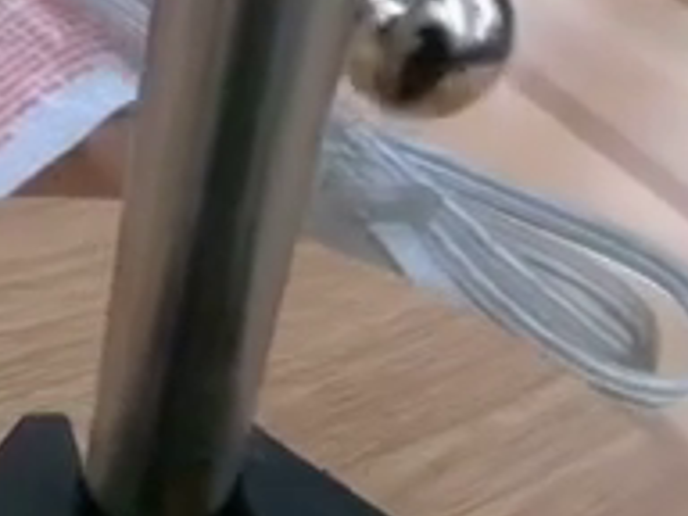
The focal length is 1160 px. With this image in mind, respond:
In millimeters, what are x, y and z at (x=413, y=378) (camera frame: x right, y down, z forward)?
(7, 13, 135)

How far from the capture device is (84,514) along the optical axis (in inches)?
3.28

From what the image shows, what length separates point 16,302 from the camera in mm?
127

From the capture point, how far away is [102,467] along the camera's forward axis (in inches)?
3.28

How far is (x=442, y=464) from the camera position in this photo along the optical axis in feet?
0.413

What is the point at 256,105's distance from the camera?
67mm

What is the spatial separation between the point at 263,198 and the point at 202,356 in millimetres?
12

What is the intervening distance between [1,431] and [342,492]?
0.042 metres

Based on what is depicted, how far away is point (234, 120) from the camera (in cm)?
6.7

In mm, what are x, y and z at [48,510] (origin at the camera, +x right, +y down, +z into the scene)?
(-21, 18, 79)

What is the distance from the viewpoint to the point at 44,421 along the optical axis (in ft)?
0.320

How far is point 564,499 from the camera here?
12.8 centimetres

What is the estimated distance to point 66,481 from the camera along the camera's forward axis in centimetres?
8.5

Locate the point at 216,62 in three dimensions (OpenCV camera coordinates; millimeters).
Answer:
(-7, -11, 65)
